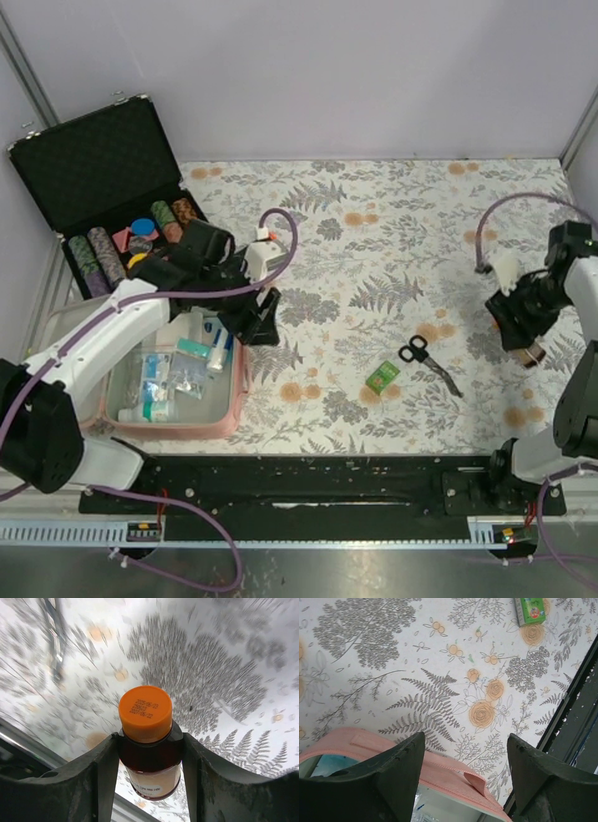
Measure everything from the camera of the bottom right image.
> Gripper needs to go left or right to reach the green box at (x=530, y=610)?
right
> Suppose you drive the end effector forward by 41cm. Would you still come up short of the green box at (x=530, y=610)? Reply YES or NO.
NO
